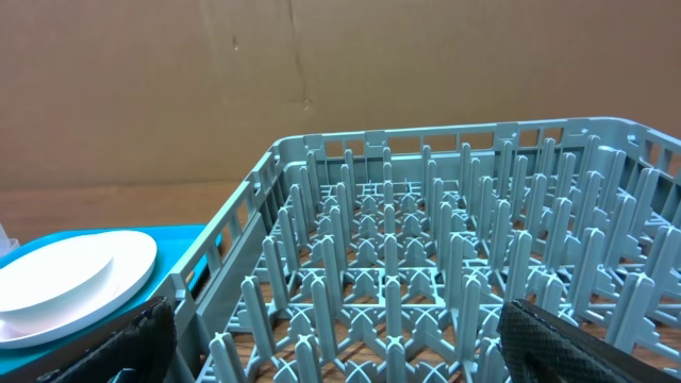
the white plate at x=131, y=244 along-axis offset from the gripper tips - 287 millimetres
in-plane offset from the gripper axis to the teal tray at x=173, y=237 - 229 millimetres to the left; 187 millimetres down
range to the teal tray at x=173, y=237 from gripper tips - 444 millimetres
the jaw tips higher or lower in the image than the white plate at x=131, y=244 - lower
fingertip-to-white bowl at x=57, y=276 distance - 385 millimetres
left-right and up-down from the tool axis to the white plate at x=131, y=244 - 259 millimetres to the left; 168 millimetres down
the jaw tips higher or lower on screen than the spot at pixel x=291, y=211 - lower
